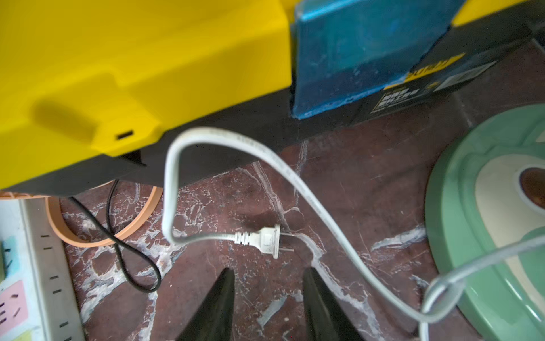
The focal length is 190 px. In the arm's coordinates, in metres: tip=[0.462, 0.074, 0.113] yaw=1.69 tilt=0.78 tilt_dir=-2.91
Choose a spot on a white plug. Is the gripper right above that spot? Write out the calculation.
White plug: pixel (265, 238)
Where the gripper would land: (280, 256)
Gap right in the image ~ -0.011 m
Gap up in the image ~ 0.016 m
Image right, in the arm's axes = (cos(yaw), sin(yaw)) = (cos(1.69), sin(1.69)) = (-0.119, 0.993)
Image up, in the arm's axes = (-sin(yaw), cos(yaw)) = (-0.993, -0.119)
Move = gap right * image right + gap up * image up = -0.011 * (-0.119, 0.993) + 0.016 * (-0.993, -0.119) = (-0.015, -0.013) m
Goal = tip + move = (0.462, 0.074) + (-0.015, -0.013) = (0.447, 0.061) m
Distance to move = sqrt((-0.015)**2 + (-0.013)**2) = 0.01985 m
Lined up (within 0.02 m)? 0.01985 < 0.02, so yes
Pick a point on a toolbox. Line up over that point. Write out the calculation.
Toolbox: pixel (141, 67)
Where the gripper would land: (280, 256)
Gap right in the image ~ -0.032 m
Gap up in the image ~ 0.064 m
Image right, in the arm's axes = (cos(yaw), sin(yaw)) = (cos(1.69), sin(1.69)) = (-0.119, 0.993)
Image up, in the arm's axes = (-sin(yaw), cos(yaw)) = (-0.993, -0.119)
Move = gap right * image right + gap up * image up = -0.032 * (-0.119, 0.993) + 0.064 * (-0.993, -0.119) = (-0.060, -0.039) m
Goal = tip + move = (0.462, 0.074) + (-0.060, -0.039) = (0.402, 0.035) m
Distance to move = sqrt((-0.060)**2 + (-0.039)**2) = 0.072 m
Lined up already (within 0.02 m)? 0.072 >= 0.02, so no
